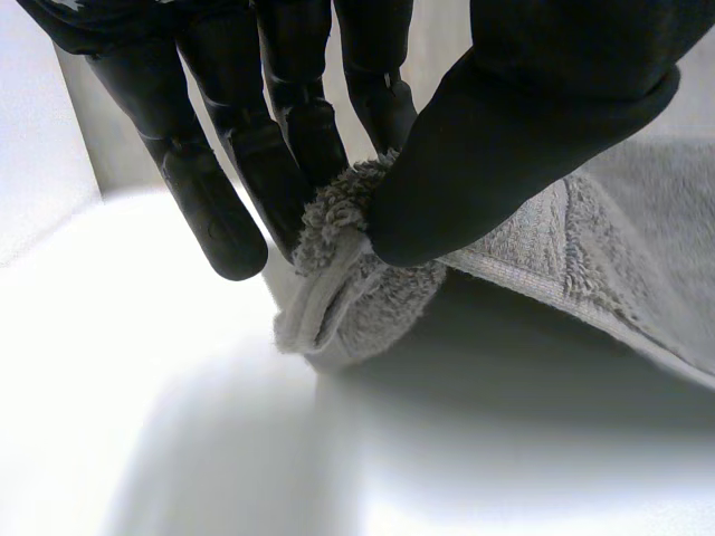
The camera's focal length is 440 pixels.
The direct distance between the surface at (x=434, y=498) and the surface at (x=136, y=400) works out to 26.9 centimeters.
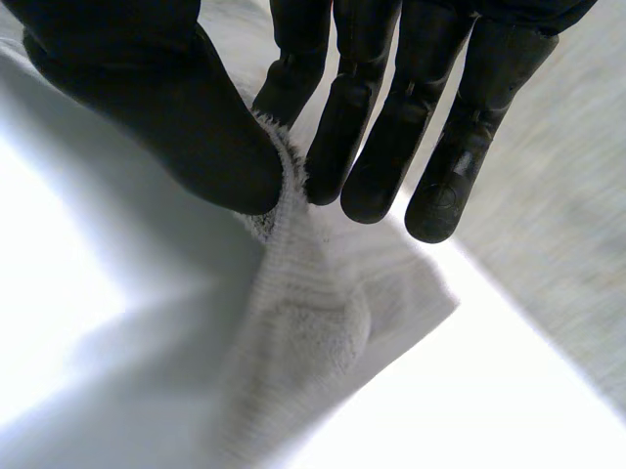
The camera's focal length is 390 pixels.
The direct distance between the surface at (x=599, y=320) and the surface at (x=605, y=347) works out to 3.6 centimeters.
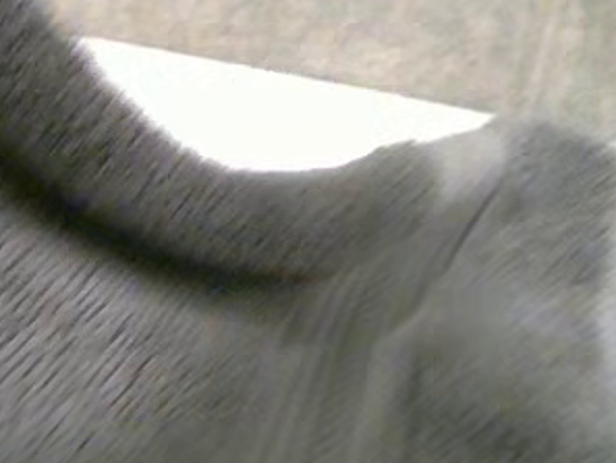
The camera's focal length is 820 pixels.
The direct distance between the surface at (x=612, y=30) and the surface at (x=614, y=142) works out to 8.2 centimeters.
